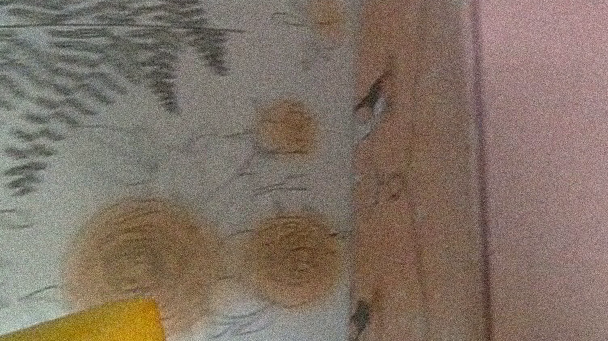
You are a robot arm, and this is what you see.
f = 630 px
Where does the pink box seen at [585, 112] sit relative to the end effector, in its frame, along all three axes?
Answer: 4.0 centimeters right, 1.3 centimeters up and 4.4 centimeters forward
